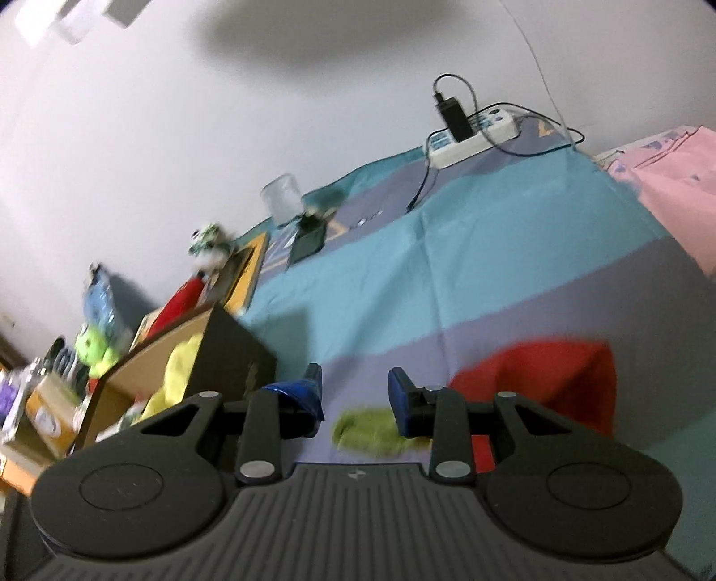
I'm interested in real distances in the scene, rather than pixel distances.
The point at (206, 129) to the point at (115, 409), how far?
0.542 metres
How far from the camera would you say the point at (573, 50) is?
0.409 metres
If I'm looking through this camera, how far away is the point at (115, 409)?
0.414 metres
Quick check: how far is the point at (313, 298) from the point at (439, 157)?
0.301 metres
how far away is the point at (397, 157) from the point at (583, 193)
0.369 metres
